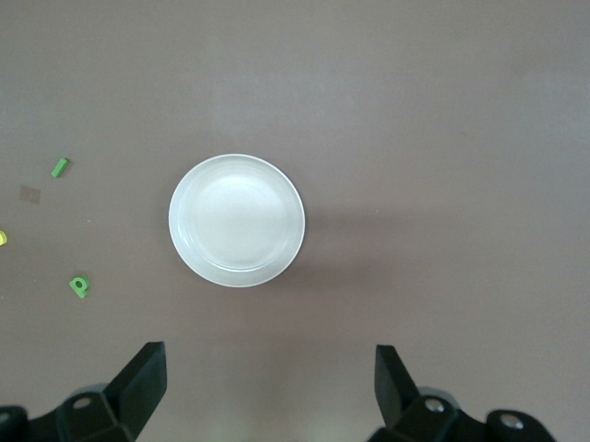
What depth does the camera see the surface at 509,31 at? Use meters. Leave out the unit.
0.491
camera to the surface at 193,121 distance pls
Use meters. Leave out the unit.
0.515
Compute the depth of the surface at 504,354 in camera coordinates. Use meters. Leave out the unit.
0.585
